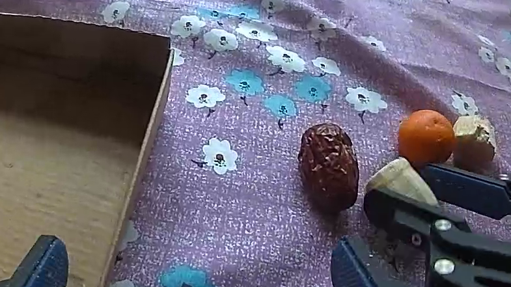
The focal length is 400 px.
Seen from the camera, in which direction would pushing the orange located at (423, 140) sideways first bring it nearer to the wrinkled dark red date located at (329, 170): left or right?
left
When the orange located at (423, 140) is pulled away from the wrinkled dark red date, which side of the orange located at (423, 140) goes first, right or left?
right
